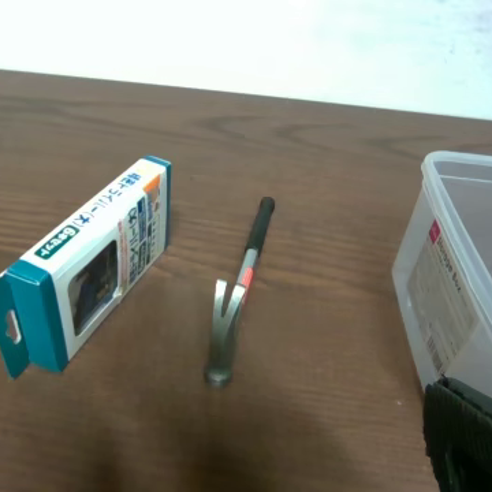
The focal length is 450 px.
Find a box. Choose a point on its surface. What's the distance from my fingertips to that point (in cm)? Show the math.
Where the fingertips would meet: pixel (199, 404), depth ~ 9.5 cm
Box: pixel (51, 299), depth ~ 22.6 cm
Ahead = object depth - fingertip depth = 22.6 - 9.5 = 13.1 cm
Right of the fingertips ~ -7.7 cm
Down from the fingertips ~ -0.7 cm
Total distance = sqrt(ahead**2 + right**2 + down**2) = sqrt(13.1**2 + (-7.7)**2 + (-0.7)**2) = 15.2 cm
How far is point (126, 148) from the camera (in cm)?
46.9
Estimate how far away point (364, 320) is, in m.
0.310
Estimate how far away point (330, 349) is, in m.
0.290
